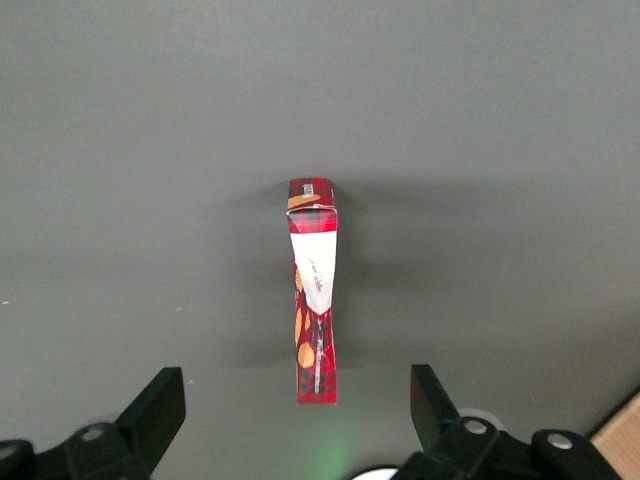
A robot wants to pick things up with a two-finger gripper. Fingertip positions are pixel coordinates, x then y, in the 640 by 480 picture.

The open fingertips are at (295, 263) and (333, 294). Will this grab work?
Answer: No

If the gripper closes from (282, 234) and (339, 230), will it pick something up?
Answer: No

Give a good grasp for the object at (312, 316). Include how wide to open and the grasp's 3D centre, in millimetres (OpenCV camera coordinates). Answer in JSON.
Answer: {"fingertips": [[287, 304], [340, 303]], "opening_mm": 51, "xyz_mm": [-8, 56, 373]}

